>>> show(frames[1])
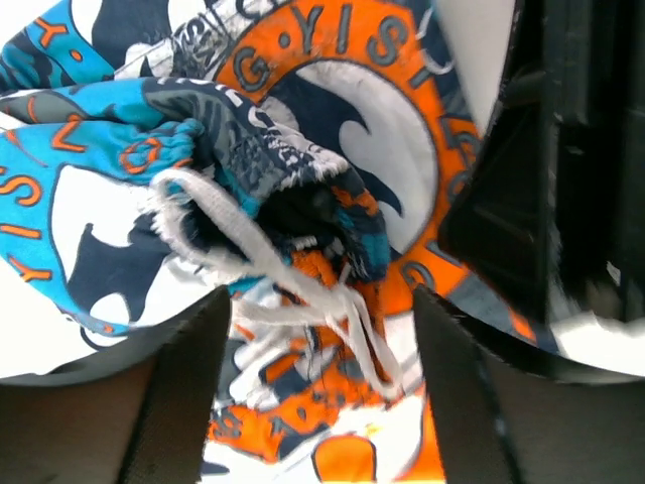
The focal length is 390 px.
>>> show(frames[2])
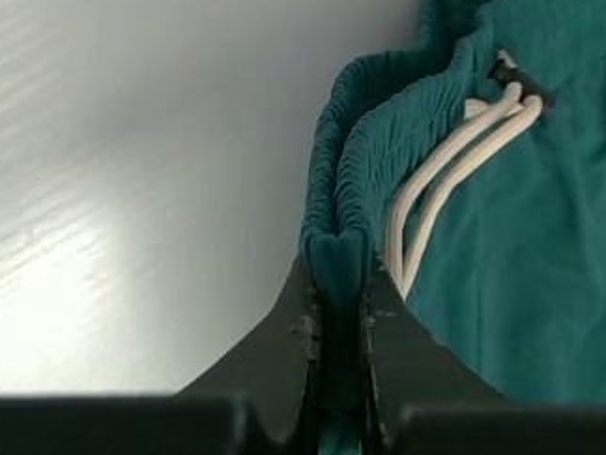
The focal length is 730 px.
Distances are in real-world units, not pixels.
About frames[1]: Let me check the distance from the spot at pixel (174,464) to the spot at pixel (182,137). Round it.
11cm.
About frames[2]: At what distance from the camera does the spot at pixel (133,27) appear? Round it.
24cm.
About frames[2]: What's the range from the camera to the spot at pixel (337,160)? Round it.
17cm.
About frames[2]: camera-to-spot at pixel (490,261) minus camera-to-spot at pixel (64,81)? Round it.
7cm.
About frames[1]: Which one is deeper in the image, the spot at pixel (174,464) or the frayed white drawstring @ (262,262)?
The frayed white drawstring @ (262,262).
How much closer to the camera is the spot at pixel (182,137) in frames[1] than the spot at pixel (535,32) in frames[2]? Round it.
12cm.
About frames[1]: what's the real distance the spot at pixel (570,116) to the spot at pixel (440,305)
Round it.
6cm.
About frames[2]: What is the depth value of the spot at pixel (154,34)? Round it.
24cm.
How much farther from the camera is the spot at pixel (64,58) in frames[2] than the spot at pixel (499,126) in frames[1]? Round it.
12cm.
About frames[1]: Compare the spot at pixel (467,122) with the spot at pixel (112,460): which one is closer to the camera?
The spot at pixel (112,460).
